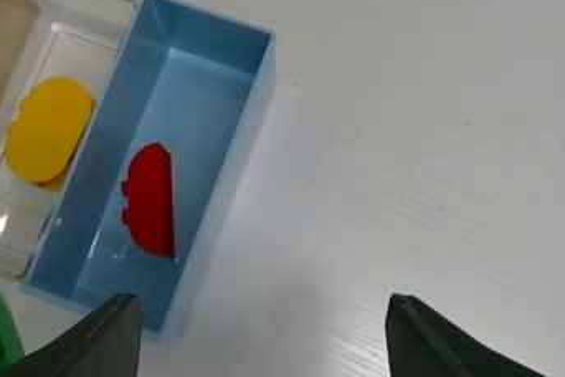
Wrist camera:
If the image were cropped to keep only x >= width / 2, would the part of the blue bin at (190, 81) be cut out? yes
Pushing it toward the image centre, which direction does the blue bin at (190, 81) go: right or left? right
